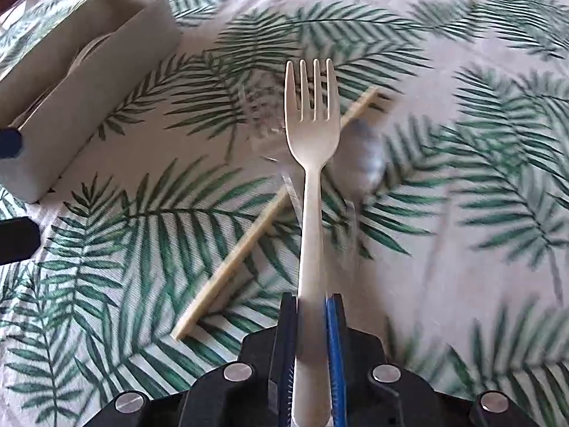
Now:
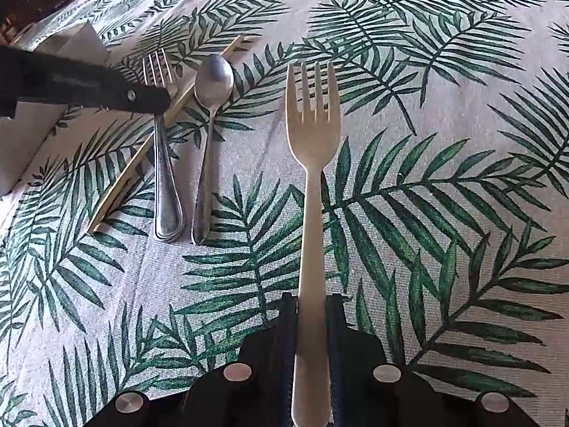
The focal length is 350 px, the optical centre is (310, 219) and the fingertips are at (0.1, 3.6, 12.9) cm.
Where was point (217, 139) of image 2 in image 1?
[363, 255]
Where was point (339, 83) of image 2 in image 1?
[498, 212]
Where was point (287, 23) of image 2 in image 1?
[431, 86]
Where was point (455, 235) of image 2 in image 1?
out of view
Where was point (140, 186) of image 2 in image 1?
[253, 290]
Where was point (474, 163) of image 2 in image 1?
out of view
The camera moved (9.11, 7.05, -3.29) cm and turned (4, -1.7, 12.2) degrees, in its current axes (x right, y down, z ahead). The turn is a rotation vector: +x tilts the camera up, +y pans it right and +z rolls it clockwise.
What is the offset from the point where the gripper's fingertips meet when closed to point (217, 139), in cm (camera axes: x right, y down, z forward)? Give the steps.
Same point in image 1: (363, 255)
Lens distortion: small
Without the rotation = (363, 255) rotated by (-4, 1.7, -12.2) degrees = (383, 267)
Disparity in x = 383 - 217 = 166 px
Pixels from centre = 383 - 310 = 73 px
Depth = (focal length * move right - pixels from centre * move ahead) / disparity = (350 * 9.11 - 73 * (-3.29)) / 166 = (3188.5 - (-240.17)) / 166 = 3428.67 / 166 = 20.7 cm
Right of the camera ~ -5.8 cm
Down from the camera ~ -4.9 cm
Offset = (right, down, depth) - fingertips = (-5.8, -4.9, 20.7) - (0.1, 3.6, 12.9) = (-5.9, -8.5, 7.8) cm
If I closed now, would that point be between the fingertips? no
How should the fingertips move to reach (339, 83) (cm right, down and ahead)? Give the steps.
Same point in image 1: (498, 212)
Lens distortion: too large to triangulate
Depth ~ 20.6 cm
Right of the camera ~ 1.8 cm
Down from the camera ~ -8.5 cm
Offset = (right, down, depth) - fingertips = (1.8, -8.5, 20.6) - (0.1, 3.6, 12.9) = (1.7, -12.1, 7.7) cm
If I closed now, would that point be between the fingertips? no
